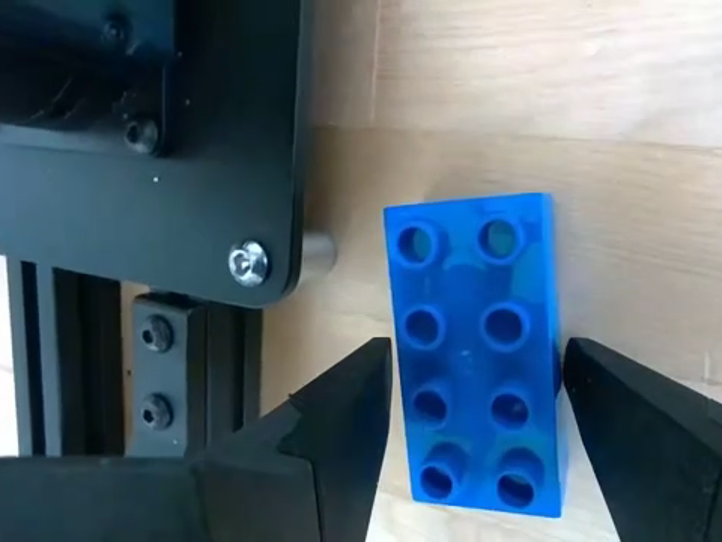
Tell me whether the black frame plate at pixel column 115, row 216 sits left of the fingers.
Yes.
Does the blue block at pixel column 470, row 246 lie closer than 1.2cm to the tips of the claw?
No.
